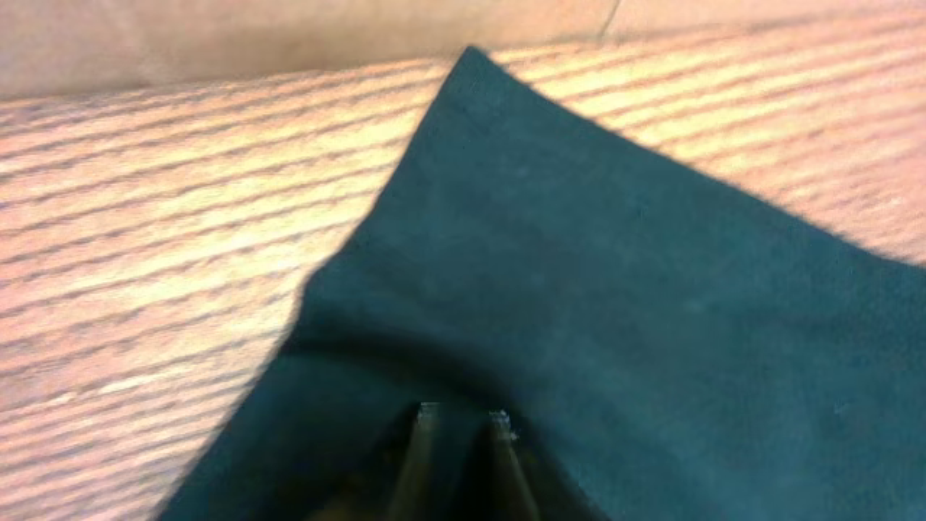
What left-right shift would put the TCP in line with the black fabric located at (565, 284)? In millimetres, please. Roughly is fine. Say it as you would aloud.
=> Twenty-four millimetres to the right.
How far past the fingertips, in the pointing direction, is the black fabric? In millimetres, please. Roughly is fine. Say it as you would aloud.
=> Twenty-seven millimetres.
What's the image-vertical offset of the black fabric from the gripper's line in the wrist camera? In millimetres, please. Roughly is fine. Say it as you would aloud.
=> Eighteen millimetres up.
